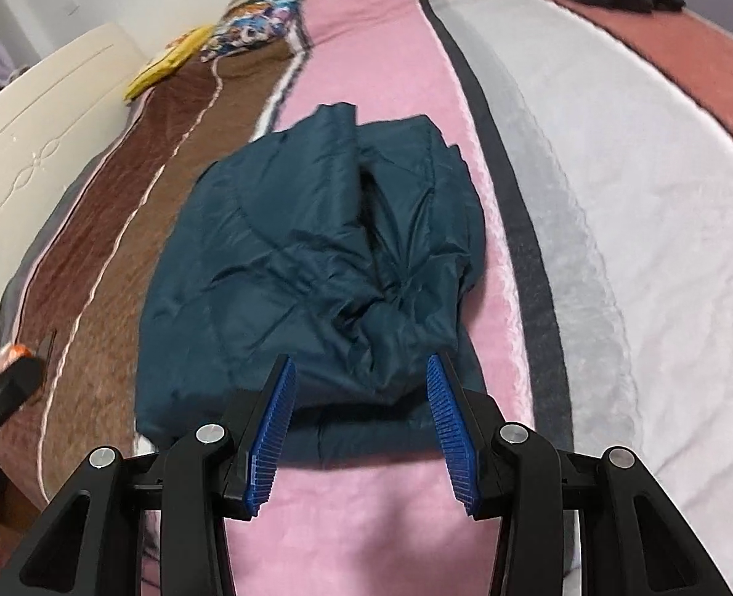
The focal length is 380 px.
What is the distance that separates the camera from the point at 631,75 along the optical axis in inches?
14.03

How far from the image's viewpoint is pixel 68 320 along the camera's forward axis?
0.518 metres

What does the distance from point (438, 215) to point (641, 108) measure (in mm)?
332

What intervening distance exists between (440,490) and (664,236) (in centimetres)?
26.2

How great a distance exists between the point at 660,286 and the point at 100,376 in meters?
0.610

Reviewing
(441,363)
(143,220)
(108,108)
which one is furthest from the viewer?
(108,108)

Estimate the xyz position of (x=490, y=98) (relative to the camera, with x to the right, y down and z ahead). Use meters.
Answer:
(0.163, -0.259, 0.422)

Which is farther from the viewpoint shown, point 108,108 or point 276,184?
point 108,108

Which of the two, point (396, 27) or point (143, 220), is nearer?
point (143, 220)

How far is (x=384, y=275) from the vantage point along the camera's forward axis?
0.785 feet

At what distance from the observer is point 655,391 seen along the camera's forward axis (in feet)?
0.601

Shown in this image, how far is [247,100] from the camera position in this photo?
77.7 cm

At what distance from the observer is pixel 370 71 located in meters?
0.609

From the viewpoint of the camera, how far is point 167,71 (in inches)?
39.76

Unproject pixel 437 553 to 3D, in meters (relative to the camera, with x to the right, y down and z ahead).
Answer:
(0.045, 0.163, 0.194)

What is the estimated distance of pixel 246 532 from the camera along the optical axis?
0.239 meters

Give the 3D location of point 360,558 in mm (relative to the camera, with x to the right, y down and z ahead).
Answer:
(-4, 176, 207)

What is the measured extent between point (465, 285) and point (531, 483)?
0.630 ft

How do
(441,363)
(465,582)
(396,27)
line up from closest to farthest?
1. (441,363)
2. (465,582)
3. (396,27)

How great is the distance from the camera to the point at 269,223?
0.252 m

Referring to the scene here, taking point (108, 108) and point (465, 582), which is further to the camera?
point (108, 108)

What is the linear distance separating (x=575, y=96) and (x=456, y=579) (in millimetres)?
514

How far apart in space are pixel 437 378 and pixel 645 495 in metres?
0.067
